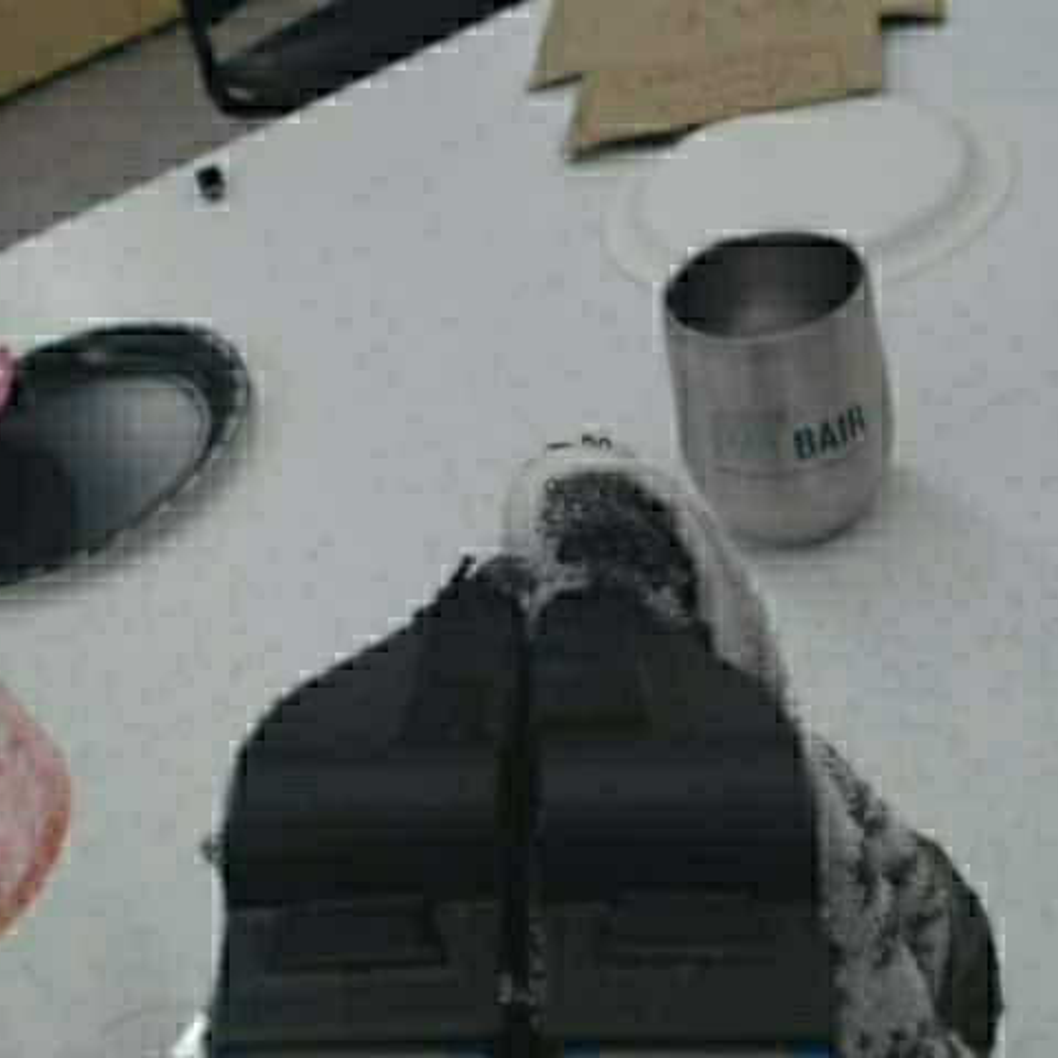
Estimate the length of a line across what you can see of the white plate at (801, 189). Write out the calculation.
Physical span ≈ 20.9 cm
Edges: (617, 191), (1007, 188)
Apparent span = √((1007 - 617)² + (191 - 188)²) = 390 px
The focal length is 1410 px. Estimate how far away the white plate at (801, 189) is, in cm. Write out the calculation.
Depth = focal length × physical span / apparent span = 1410 × 20.9 / 390 = 75.6 cm
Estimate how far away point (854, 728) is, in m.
0.48
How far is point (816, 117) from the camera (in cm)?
78.3
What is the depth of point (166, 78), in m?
3.36
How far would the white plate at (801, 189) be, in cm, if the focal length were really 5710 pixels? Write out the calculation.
Depth = focal length × physical span / apparent span = 5710 × 20.9 / 390 = 306.0 cm
